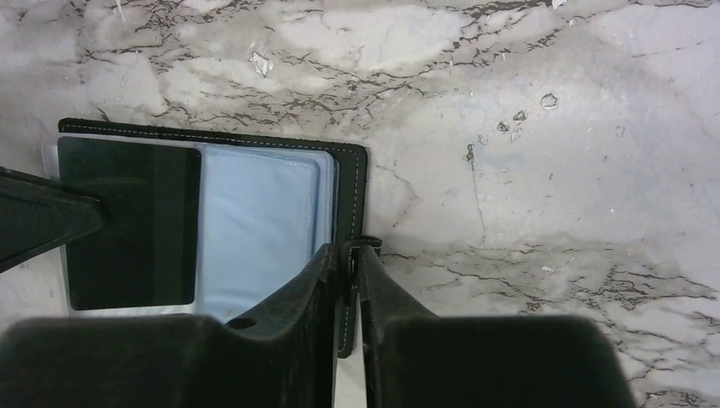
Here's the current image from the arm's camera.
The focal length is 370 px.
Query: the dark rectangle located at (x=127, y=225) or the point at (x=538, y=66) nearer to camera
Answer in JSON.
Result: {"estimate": "point at (x=538, y=66)"}
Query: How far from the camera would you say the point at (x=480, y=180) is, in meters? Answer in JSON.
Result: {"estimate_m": 0.153}
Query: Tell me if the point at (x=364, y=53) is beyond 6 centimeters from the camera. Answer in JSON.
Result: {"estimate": true}
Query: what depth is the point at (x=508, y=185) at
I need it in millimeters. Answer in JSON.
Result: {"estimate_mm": 151}
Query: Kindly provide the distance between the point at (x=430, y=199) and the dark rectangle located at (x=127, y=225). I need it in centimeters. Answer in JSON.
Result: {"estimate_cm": 13.8}
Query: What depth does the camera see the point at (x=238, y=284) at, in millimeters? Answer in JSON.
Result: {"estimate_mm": 179}
